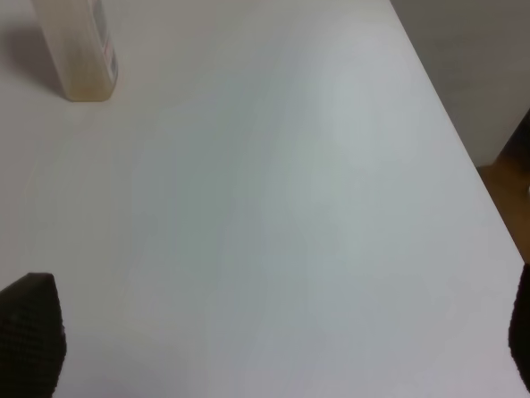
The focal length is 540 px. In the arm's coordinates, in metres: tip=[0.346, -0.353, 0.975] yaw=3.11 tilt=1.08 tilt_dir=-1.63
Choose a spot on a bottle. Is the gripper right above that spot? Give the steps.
Bottle: pixel (73, 34)
Where the gripper would land: below the picture
Error right in the picture ≈ -0.150 m
Error up in the picture ≈ 0.310 m
Picture right, in the arm's axes = (cos(yaw), sin(yaw)) = (cos(3.11), sin(3.11)) = (-1.000, 0.032)
Picture up, in the arm's axes = (-sin(yaw), cos(yaw)) = (-0.032, -1.000)
Move = error right × picture right + error up × picture up = -0.150 × (-1.000, 0.032) + 0.310 × (-0.032, -1.000) = (0.140, -0.315) m
Target = tip + move = (0.346, -0.353) + (0.140, -0.315) = (0.486, -0.668) m
Length of the move = √(0.140² + (-0.315)²) = 0.345 m
Lined up (within 0.02 m)? 0.345 ≥ 0.02, so no
